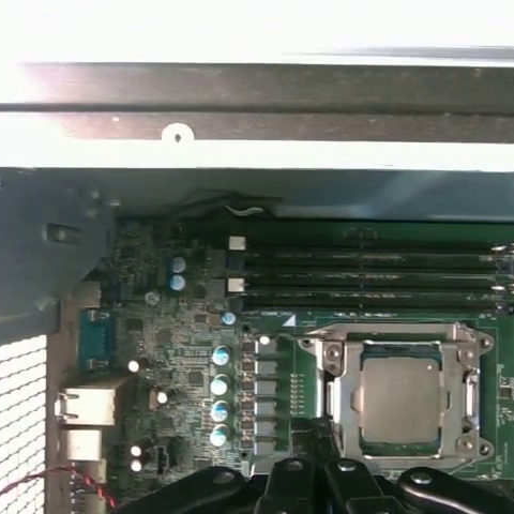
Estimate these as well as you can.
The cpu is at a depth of 21.3 cm.
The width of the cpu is 4.1 cm.
